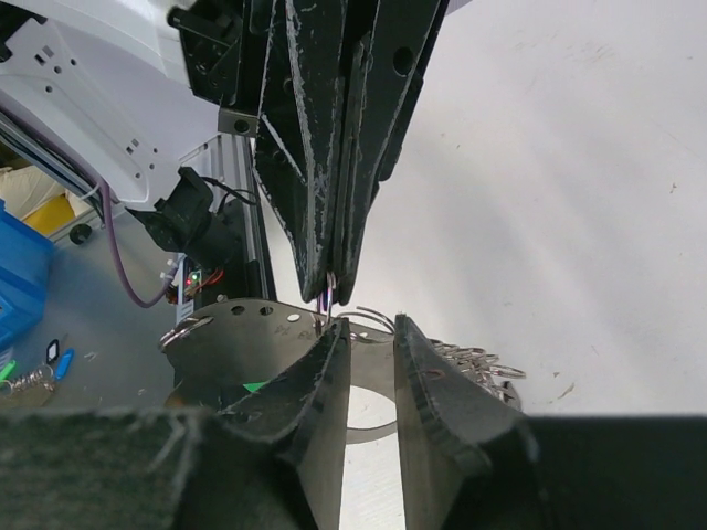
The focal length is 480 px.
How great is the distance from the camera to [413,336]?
12.3cm

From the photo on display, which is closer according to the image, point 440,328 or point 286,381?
point 286,381

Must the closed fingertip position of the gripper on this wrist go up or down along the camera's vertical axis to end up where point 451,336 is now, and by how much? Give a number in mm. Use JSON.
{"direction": "down", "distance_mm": 47}

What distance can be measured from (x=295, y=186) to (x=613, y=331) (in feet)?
1.01

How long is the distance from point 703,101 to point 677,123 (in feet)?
0.11

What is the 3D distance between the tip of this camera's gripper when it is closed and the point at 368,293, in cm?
36.2

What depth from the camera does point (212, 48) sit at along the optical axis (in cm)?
27.9

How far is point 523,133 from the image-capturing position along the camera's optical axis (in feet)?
1.76

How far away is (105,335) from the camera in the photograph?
690 millimetres

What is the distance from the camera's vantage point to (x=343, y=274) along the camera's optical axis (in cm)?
15.2

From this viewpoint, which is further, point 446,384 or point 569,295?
point 569,295

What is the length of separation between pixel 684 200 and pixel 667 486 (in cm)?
47.0

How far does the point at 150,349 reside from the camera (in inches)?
24.73

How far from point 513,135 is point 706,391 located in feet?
1.09

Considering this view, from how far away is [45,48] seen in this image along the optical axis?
0.41 m

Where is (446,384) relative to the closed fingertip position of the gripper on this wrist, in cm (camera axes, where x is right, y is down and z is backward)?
(1.2, 0.4, 6.0)

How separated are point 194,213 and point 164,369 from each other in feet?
0.64

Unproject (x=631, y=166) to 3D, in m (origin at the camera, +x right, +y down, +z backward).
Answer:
(0.269, -0.096, -0.448)

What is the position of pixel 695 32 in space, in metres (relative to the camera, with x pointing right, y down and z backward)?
(0.374, -0.254, -0.501)

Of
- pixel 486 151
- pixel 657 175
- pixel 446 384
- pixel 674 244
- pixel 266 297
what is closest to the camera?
pixel 446 384

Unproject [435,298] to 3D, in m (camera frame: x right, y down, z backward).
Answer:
(0.082, 0.033, -0.468)

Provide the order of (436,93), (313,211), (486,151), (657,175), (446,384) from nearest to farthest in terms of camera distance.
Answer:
(446,384), (313,211), (657,175), (486,151), (436,93)

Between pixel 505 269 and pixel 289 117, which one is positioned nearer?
pixel 289 117

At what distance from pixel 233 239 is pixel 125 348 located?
0.21m

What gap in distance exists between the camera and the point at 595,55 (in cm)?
55.1

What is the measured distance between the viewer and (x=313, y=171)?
0.15 metres

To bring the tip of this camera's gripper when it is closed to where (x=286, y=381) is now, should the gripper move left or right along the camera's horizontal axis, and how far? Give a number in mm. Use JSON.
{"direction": "left", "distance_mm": 19}
